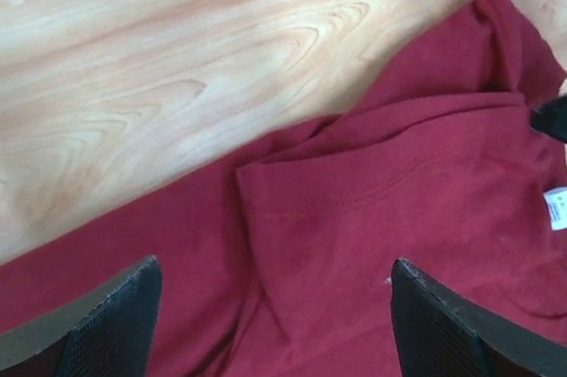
Q: Left or right: which lateral move takes the gripper away from the label seen at x=562, y=199?
A: left
Q: Moving 30 centimetres along the pointing direction, do the gripper's fingertips overshoot the label seen at x=562, y=199? (yes/no)
A: yes
